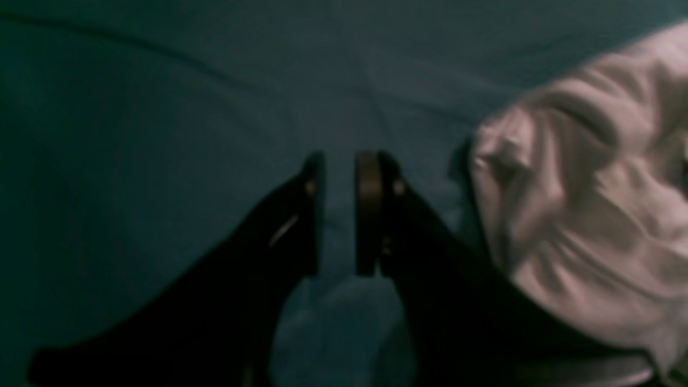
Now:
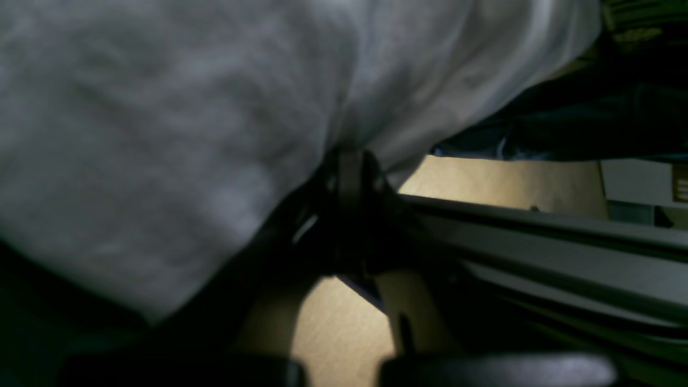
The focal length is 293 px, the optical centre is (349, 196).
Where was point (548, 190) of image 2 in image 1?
out of view
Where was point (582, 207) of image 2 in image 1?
out of view
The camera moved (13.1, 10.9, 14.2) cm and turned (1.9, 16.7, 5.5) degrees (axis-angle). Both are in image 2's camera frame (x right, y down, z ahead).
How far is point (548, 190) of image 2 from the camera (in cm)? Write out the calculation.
Same point in image 1: out of view, so can't triangulate
Estimated depth ≈ 198.1 cm
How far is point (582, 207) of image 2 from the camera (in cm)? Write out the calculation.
Same point in image 1: out of view, so can't triangulate
Estimated depth ≈ 234.6 cm
